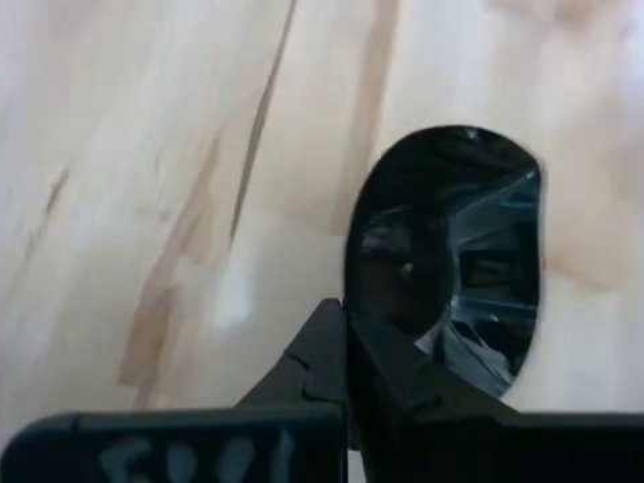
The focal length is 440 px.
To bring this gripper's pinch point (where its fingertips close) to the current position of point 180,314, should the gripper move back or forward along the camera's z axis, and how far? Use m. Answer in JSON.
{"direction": "forward", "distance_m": 0.025}

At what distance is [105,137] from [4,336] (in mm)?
66

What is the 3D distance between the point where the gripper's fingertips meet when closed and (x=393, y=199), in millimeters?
37

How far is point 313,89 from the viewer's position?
16.9cm

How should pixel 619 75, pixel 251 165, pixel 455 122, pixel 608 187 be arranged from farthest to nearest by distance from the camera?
pixel 619 75
pixel 608 187
pixel 455 122
pixel 251 165

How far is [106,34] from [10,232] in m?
0.074

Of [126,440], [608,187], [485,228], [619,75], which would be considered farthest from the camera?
[619,75]

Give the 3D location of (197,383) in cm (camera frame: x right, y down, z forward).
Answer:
(-3.8, 4.4, 13.2)

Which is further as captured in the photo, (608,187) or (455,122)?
(608,187)

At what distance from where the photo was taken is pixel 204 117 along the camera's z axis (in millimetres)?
151

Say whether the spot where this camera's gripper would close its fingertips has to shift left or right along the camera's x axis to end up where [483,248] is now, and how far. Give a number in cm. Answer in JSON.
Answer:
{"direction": "right", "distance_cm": 4.2}

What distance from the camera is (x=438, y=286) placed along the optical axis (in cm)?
12.7

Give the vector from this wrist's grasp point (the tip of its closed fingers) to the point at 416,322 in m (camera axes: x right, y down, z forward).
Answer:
(0.020, 0.003, 0.014)

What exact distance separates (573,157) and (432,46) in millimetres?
86

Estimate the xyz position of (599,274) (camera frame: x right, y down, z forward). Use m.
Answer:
(0.126, 0.015, 0.200)

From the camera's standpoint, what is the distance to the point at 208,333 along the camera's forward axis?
0.447 feet

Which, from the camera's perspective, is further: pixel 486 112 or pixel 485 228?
pixel 486 112

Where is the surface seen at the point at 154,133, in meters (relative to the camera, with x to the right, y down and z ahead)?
(-0.056, -0.036, 0.144)

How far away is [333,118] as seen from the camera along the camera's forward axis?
0.555ft

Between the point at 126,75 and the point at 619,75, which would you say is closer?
the point at 126,75

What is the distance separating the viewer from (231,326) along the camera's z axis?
139 mm

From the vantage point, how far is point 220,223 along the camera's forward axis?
0.476 feet

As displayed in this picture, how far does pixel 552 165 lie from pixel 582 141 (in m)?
0.027

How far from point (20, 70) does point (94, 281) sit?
0.234 feet

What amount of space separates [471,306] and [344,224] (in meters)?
0.054

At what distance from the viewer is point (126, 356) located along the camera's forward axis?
0.127 metres

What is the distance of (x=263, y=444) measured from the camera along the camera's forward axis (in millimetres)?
36
